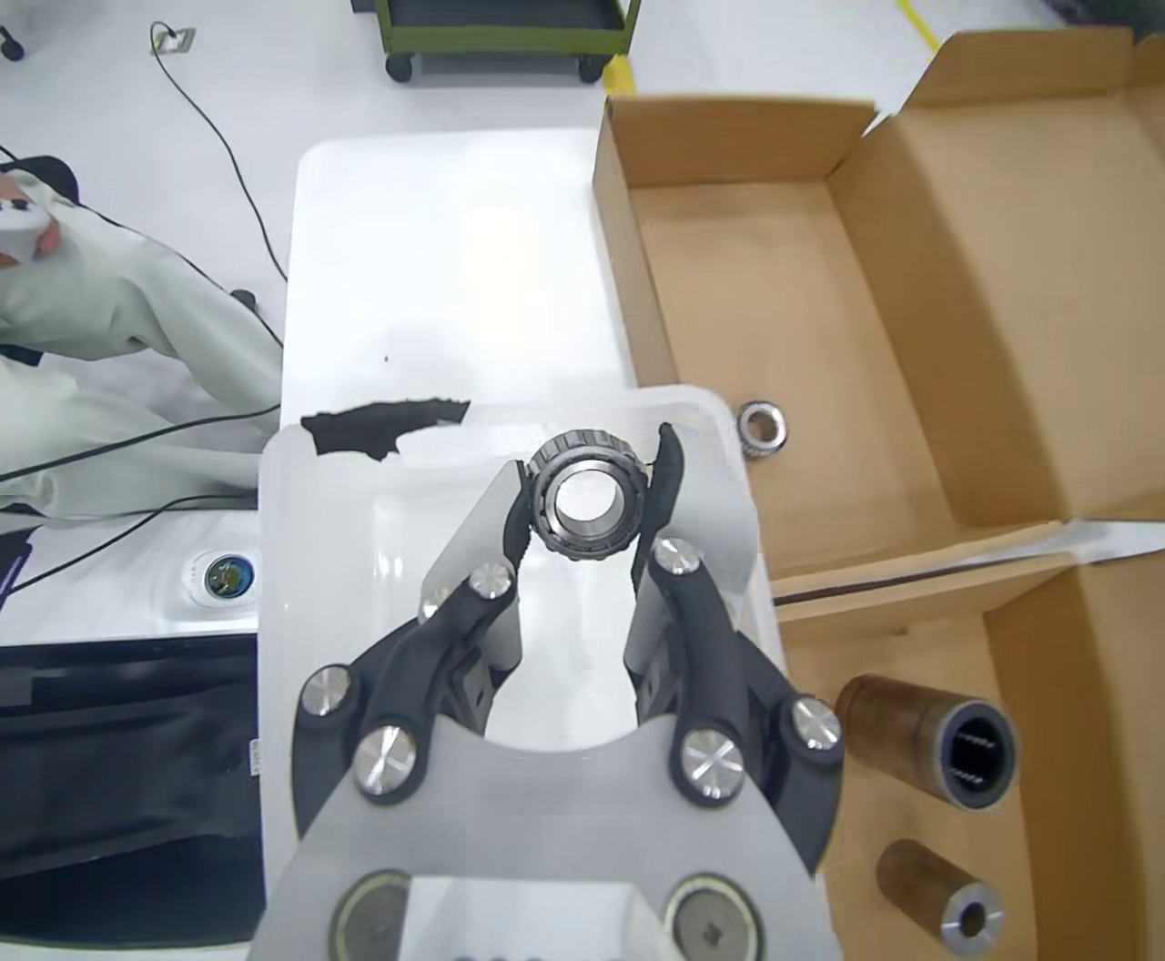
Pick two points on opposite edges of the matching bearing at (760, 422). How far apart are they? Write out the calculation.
Real size ≈ 3.6 cm
Endpoints: (754, 401), (770, 456)
Size in pixels = sqrt((770 - 754)^2 + (456 - 401)^2) = 57 px
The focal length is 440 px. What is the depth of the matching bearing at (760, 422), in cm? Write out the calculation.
Depth = focal length * real size / size in pixels = 440 * 3.6 / 57 = 27.8 cm
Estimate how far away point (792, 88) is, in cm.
124.7
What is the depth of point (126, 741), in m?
0.444
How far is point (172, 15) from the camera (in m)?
1.150
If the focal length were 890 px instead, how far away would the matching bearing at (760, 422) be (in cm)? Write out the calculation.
Depth = focal length * real size / size in pixels = 890 * 3.6 / 57 = 56.2 cm
